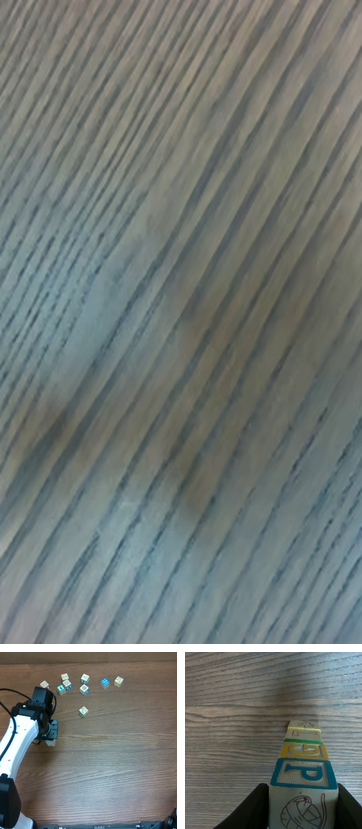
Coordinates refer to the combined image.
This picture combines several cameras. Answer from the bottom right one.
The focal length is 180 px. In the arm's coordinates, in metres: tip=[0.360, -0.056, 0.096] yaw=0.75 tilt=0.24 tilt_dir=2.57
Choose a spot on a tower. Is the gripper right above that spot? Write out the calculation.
Tower: pixel (304, 773)
Spot straight below the gripper: (294, 793)
Offset right in the picture ~ 0.005 m
Offset up in the picture ~ 0.014 m
Picture right, in the arm's axes = (cos(yaw), sin(yaw)) = (cos(0.75), sin(0.75)) = (0.732, 0.682)
Picture up, in the arm's axes = (-sin(yaw), cos(yaw)) = (-0.682, 0.732)
Move = offset right * picture right + offset up * picture up = 0.005 * (0.732, 0.682) + 0.014 * (-0.682, 0.732) = (-0.006, 0.014) m
New position = tip + move = (0.360, -0.056) + (-0.006, 0.014) = (0.354, -0.042) m
Length of the move = sqrt((-0.006)**2 + 0.014**2) = 0.015 m
Lined up (within 0.02 m)? 0.015 < 0.02, so yes
